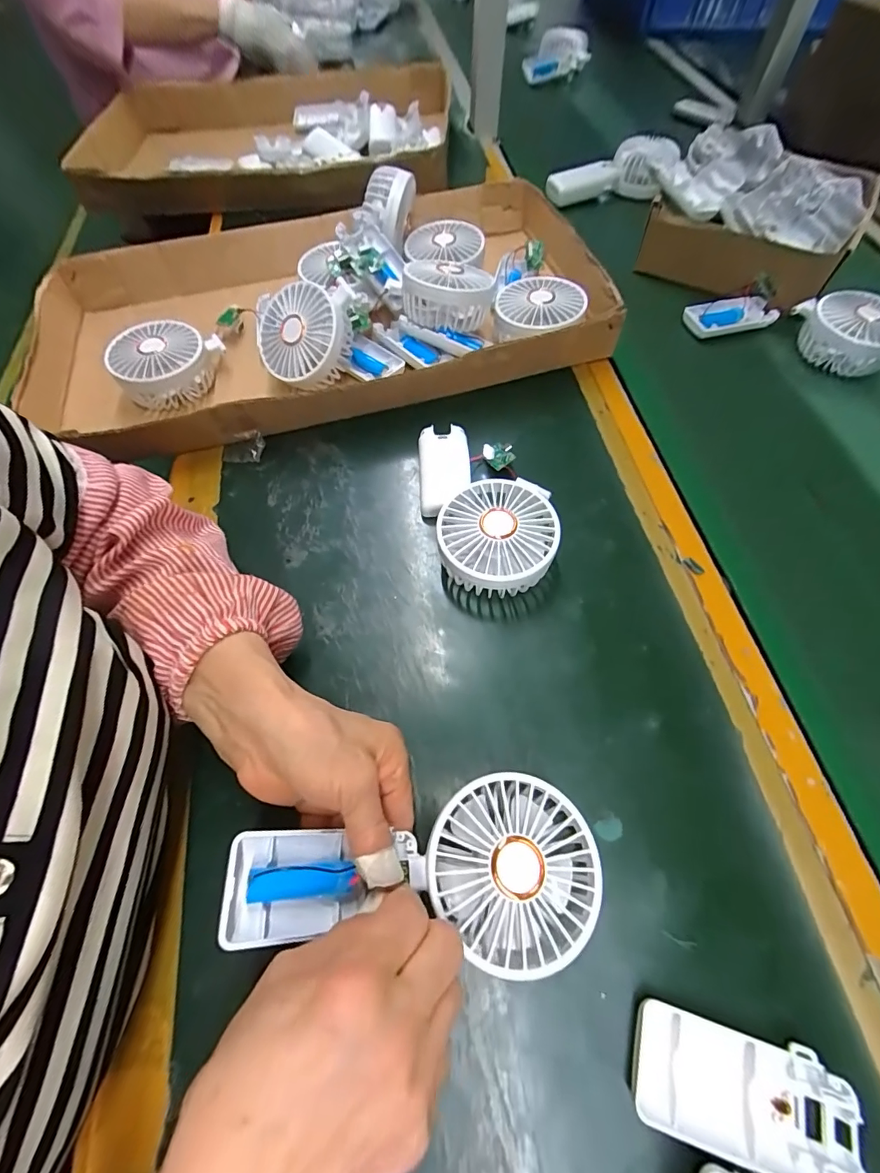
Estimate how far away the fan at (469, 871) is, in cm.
23.0
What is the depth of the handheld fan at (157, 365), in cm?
44.3
